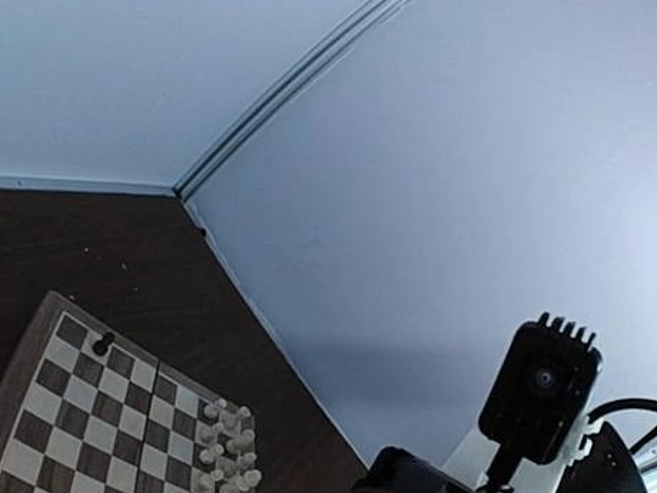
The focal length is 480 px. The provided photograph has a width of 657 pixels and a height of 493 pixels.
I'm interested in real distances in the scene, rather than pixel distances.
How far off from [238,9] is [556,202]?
530mm

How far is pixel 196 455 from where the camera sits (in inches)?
17.96

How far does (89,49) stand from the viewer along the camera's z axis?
0.469 meters

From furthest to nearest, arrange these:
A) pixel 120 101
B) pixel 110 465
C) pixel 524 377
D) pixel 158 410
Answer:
pixel 120 101
pixel 158 410
pixel 110 465
pixel 524 377

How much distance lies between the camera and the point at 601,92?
63.5 centimetres

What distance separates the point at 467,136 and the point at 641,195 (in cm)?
28.8

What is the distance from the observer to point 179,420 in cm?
47.0

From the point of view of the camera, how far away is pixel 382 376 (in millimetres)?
769

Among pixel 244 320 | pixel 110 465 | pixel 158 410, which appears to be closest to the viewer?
pixel 110 465

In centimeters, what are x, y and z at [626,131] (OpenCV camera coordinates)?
(45.0, -18.3, 62.4)

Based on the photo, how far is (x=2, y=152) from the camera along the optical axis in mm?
491

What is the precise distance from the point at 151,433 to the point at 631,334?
673mm

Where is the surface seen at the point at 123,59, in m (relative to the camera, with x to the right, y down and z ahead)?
(-0.249, -0.226, 0.521)

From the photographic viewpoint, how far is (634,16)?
1.990 feet

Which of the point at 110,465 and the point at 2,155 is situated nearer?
the point at 110,465

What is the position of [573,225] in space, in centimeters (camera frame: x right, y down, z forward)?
(36.7, -3.5, 66.0)

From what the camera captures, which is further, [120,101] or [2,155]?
[120,101]

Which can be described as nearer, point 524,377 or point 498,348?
point 524,377

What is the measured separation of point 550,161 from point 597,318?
0.252m

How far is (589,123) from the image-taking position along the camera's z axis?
25.42 inches

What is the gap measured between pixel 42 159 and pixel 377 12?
562mm

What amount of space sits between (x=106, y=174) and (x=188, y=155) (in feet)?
0.527

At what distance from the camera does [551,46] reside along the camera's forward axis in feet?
2.168
